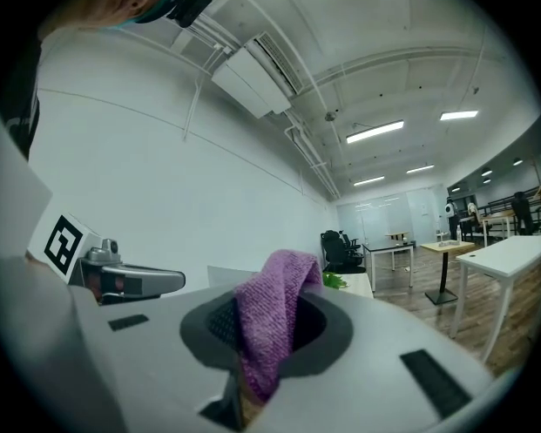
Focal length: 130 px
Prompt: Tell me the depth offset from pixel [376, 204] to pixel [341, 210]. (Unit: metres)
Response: It's 1.00 metres farther away.

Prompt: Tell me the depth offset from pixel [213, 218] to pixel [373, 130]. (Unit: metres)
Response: It's 0.69 metres farther away.

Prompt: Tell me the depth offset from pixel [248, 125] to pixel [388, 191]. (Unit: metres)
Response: It's 2.36 metres farther away.

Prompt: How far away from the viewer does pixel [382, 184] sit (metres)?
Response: 4.27 metres.

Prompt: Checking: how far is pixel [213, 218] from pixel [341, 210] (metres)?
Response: I'd say 5.68 metres.

